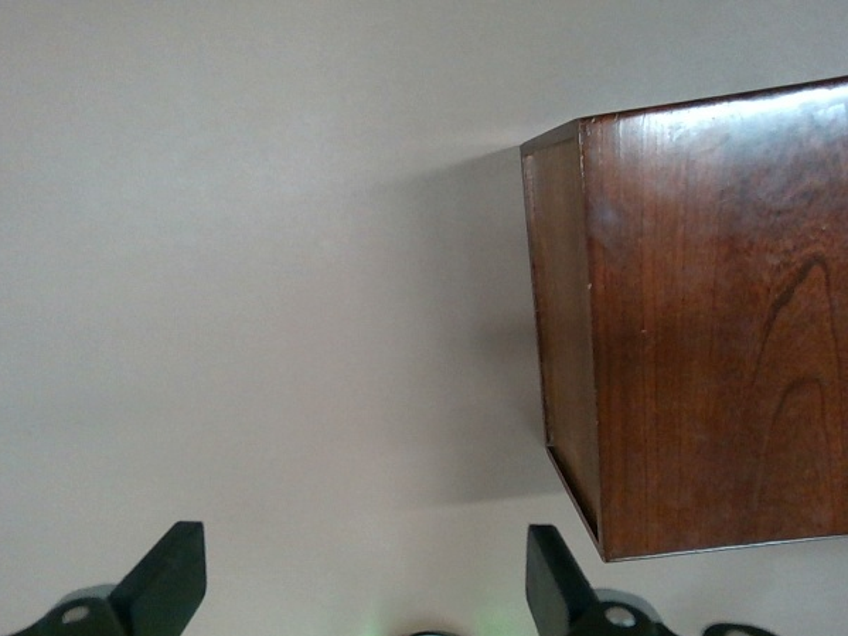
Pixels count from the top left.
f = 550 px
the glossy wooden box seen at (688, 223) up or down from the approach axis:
up
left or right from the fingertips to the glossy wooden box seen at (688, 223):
right
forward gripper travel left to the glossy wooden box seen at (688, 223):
22.4 centimetres
